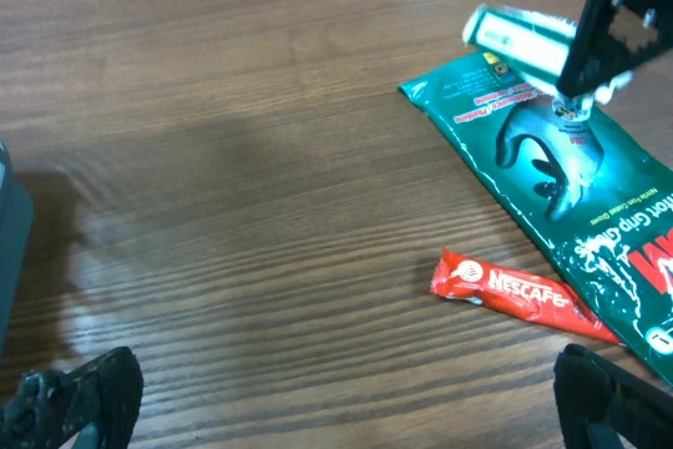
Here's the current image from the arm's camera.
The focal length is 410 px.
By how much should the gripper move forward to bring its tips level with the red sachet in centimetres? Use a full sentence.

Moving straight along its axis, the tool tip reaches the level of the red sachet after 13.0 cm.

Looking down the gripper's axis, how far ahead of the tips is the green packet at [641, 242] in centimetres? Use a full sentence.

Depth-wise, along the approach, the green packet lies in front of the fingers by 16.0 cm.

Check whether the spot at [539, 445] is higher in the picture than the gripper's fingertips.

No.

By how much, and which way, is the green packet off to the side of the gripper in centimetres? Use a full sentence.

I need to move sideways to line up with the green packet, and the move is 19.0 cm to the right.

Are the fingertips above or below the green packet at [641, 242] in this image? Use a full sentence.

The fingertips appear below the green packet at [641, 242] in the image.

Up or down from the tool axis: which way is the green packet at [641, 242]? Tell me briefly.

It's down in the gripper's frame.

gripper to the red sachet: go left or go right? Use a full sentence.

The lateral correction needed for the red sachet is to the right.

